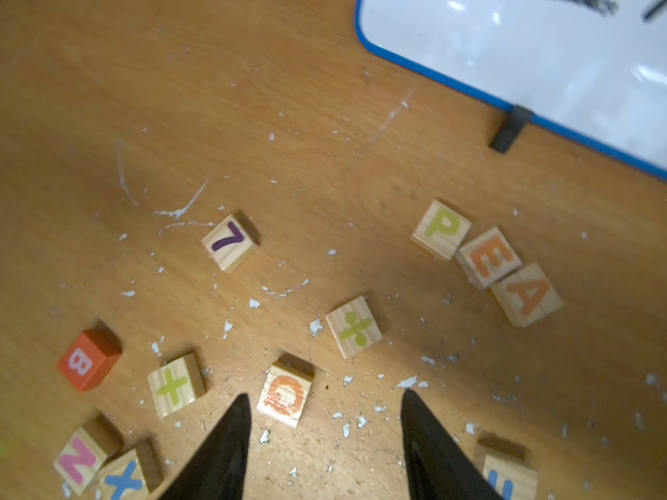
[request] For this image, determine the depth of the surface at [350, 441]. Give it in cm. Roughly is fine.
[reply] 19cm
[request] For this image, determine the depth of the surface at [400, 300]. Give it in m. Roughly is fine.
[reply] 0.21m
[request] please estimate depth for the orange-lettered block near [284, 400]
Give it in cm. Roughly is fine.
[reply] 18cm
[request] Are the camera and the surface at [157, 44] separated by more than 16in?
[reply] nope
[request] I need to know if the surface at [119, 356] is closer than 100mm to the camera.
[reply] nope
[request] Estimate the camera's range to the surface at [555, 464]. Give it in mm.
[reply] 183mm
